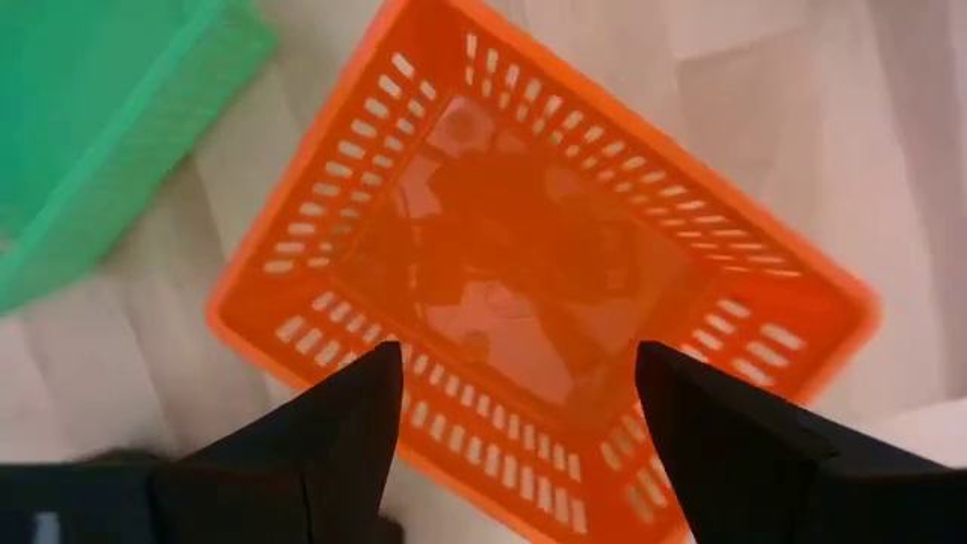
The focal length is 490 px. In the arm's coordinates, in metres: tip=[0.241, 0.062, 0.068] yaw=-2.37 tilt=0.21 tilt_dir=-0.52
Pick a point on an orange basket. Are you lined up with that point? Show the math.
Orange basket: pixel (546, 272)
Going straight down, the gripper lands at: (519, 292)
Gap right in the picture ≈ 0.009 m
Gap up in the picture ≈ 0.008 m
Picture right, in the arm's axes = (cos(yaw), sin(yaw)) = (cos(-2.37), sin(-2.37)) = (-0.717, -0.697)
Picture up, in the arm's axes = (-sin(yaw), cos(yaw)) = (0.697, -0.717)
Move = gap right × picture right + gap up × picture up = 0.009 × (-0.717, -0.697) + 0.008 × (0.697, -0.717) = (-0.001, -0.012) m
Goal = tip + move = (0.241, 0.062) + (-0.001, -0.012) = (0.240, 0.050) m
Distance to move = √((-0.001)² + (-0.012)²) = 0.012 m
Lined up (within 0.02 m)? 0.012 < 0.02, so yes
